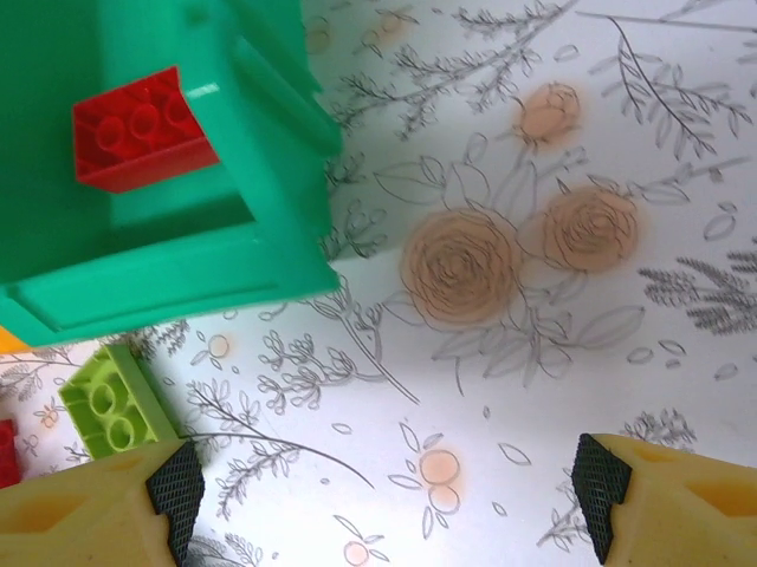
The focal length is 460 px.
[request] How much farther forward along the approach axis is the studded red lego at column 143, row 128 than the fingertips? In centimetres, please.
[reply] 10.7cm
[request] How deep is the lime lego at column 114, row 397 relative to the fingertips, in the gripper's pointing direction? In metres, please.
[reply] 0.075m
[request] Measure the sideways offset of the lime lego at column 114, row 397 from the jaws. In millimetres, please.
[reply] 106mm left
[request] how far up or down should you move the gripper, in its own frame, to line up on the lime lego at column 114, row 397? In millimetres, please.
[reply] 45mm down
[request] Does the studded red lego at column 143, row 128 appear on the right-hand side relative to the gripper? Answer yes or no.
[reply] no
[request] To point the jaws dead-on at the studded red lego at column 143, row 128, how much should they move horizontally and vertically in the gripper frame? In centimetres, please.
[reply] 8.7cm left / 5.2cm up
